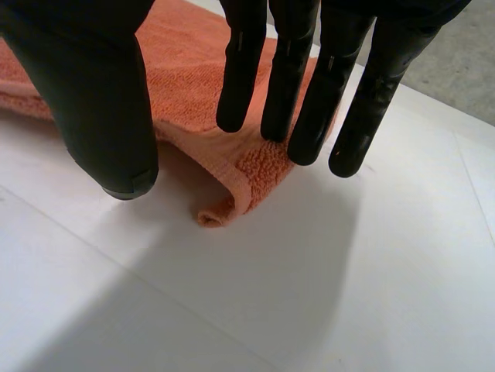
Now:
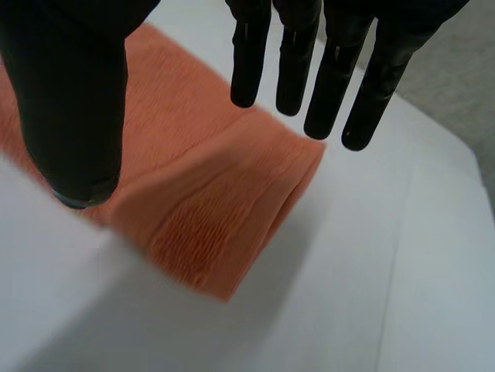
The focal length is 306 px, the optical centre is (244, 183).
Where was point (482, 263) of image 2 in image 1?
out of view
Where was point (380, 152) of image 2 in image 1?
[423, 157]
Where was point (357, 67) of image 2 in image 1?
[357, 64]
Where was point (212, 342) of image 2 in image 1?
out of view
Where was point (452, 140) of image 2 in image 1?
[486, 129]
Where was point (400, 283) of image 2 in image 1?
out of view
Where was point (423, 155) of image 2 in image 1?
[469, 152]
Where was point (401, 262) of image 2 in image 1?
out of view
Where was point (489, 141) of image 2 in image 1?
out of view
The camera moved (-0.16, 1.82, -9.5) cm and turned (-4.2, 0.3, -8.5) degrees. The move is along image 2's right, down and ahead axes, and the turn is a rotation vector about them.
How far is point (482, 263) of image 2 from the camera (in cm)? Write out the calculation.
In image 1: out of view, so can't triangulate
Estimated depth ≈ 29.7 cm
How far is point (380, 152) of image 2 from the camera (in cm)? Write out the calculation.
In image 1: (423, 157)
Lens distortion: small
Without the rotation = (423, 157) rotated by (4.2, -0.3, 8.5) degrees = (425, 161)
Parallax in x = 425 − 380 = 45 px
Pixels from centre = 425 − 244 = 181 px
Depth = (focal length × move right − pixels from centre × move ahead) / parallax = (306 × (-0.16) − 181 × (-9.5)) / 45 = (-48.96 − (-1719.5)) / 45 = 1670.54 / 45 = 37.1 cm
